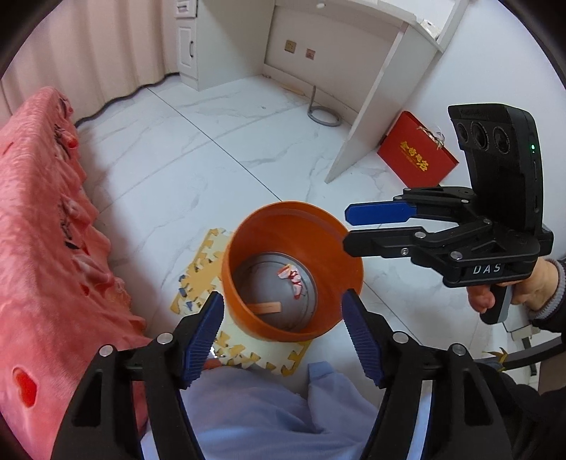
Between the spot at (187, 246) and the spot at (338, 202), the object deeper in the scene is the spot at (338, 202).
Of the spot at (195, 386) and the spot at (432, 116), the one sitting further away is the spot at (432, 116).
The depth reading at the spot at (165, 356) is 6.1 cm.
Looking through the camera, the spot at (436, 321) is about 70.1 cm away.
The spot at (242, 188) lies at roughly 79.6 cm from the camera.
